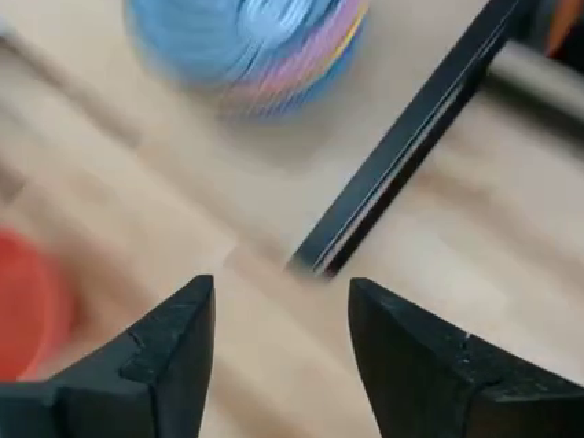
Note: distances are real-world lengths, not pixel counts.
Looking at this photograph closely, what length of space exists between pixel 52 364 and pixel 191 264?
0.587ft

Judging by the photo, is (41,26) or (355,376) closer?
(355,376)

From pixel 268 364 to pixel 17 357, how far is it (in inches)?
9.98

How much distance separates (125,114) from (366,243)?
0.283 m

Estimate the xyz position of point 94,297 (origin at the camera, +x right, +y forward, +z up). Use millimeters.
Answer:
(-201, 430, -80)

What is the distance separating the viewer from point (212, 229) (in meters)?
0.424

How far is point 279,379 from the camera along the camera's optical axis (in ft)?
1.294

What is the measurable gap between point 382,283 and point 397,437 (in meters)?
0.319

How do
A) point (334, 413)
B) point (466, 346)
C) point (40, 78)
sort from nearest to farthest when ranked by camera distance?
point (466, 346), point (334, 413), point (40, 78)

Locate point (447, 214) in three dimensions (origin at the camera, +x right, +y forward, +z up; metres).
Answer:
(0.132, 0.396, 0.004)

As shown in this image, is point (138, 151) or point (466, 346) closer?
point (466, 346)

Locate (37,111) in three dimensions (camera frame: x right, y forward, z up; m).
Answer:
(-0.290, 0.475, 0.123)

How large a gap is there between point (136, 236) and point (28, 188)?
148 millimetres

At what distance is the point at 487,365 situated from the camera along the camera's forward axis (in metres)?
0.066

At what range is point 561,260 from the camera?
1.240 ft

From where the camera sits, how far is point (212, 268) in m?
0.418

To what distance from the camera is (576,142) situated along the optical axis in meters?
0.386

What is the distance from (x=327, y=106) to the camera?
1.396 feet

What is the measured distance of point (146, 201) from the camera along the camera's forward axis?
43.8cm

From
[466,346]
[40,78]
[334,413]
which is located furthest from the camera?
[40,78]

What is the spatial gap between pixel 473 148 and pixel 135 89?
1.114ft

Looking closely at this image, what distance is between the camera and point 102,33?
0.477 meters
